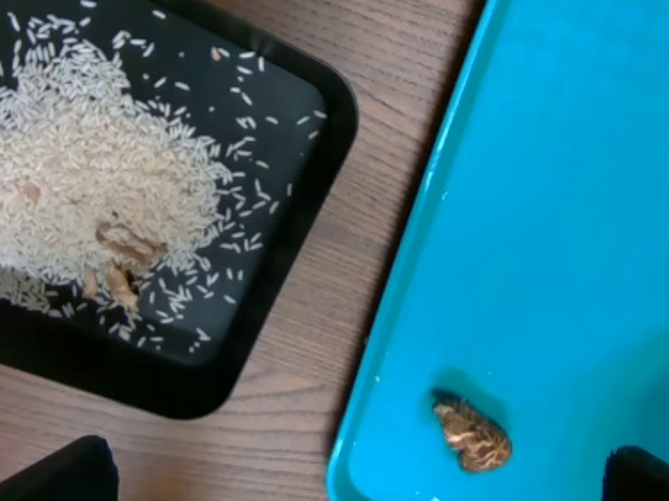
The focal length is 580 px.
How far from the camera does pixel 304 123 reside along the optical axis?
11.38 inches

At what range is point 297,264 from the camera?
313 mm

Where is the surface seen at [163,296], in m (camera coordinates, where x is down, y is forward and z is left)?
(0.024, 0.306, 0.089)

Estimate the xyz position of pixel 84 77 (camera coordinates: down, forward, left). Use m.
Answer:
(-0.079, 0.271, 0.114)

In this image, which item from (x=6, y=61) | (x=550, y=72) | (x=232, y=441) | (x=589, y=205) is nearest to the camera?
(x=6, y=61)

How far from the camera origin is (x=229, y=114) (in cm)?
28.3

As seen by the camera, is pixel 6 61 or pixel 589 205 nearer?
pixel 6 61

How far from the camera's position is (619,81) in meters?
0.301

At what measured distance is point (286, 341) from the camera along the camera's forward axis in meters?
0.326

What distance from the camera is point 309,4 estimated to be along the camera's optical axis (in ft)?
0.902

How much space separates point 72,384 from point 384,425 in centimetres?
17.5

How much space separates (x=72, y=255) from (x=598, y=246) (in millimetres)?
285

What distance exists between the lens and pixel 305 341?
32.7cm

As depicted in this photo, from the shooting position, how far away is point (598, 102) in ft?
0.994

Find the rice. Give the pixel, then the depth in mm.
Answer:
(40, 173), 280 mm

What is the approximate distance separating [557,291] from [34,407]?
301 mm

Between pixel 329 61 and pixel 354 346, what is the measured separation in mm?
155
